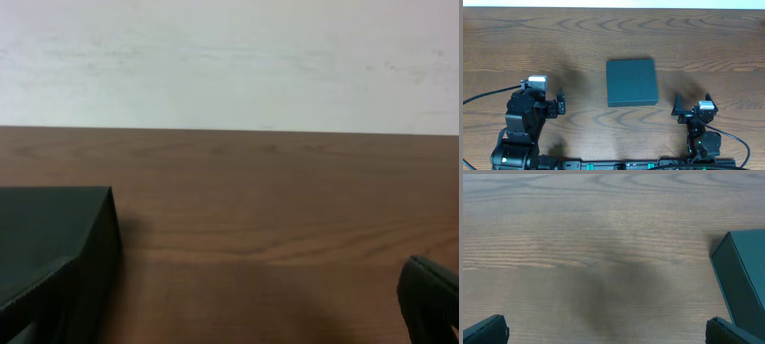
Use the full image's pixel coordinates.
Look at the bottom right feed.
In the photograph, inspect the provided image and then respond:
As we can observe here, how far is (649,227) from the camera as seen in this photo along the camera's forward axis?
438 mm

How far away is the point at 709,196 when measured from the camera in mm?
478

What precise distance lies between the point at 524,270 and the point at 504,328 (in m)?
0.32

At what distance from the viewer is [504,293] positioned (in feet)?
1.21

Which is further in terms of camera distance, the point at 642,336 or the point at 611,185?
the point at 611,185

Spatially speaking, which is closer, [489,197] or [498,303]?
[498,303]

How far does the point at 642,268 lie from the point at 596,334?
0.471 ft

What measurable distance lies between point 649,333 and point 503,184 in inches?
20.13

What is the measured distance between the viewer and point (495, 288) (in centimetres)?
37.5

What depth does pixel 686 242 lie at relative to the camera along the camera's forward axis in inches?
16.41

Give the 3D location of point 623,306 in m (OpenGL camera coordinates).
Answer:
(0.015, -0.080, -0.354)

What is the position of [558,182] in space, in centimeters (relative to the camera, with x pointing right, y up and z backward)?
(-14.5, 19.9, -52.2)

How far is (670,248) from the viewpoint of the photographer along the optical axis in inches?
16.14

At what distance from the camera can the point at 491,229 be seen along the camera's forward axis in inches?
17.63

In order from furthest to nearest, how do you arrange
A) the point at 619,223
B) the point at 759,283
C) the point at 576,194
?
the point at 576,194, the point at 619,223, the point at 759,283

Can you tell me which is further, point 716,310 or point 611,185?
point 611,185

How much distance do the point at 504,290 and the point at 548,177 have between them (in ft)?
1.05

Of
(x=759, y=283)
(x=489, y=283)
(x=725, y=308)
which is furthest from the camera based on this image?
(x=489, y=283)

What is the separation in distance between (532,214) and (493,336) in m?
0.43

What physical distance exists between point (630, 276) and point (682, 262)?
0.342 feet

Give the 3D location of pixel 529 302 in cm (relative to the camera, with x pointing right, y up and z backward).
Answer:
(-15.0, -7.7, -36.0)

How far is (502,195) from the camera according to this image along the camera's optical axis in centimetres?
50.4

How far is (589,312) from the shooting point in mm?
349
